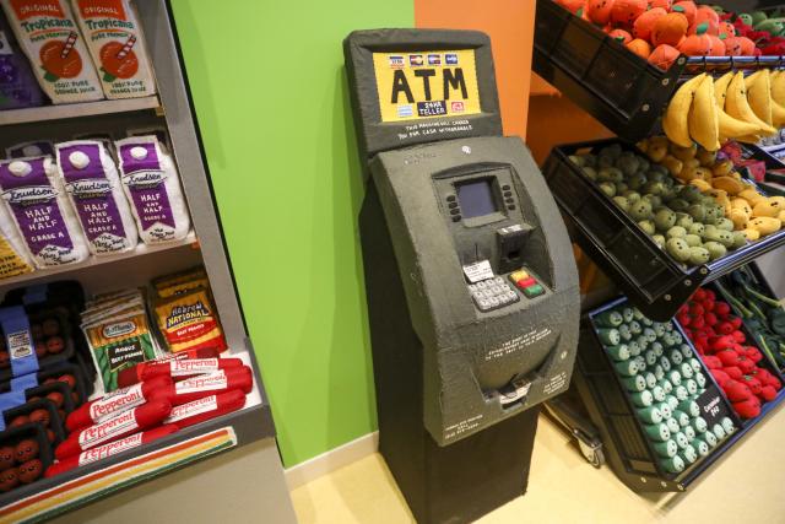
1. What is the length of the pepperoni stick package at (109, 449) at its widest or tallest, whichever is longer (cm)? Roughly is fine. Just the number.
28
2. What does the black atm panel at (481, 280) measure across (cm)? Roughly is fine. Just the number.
40
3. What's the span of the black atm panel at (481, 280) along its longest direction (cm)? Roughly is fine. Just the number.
66
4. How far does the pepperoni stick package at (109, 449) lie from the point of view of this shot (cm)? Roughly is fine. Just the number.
99
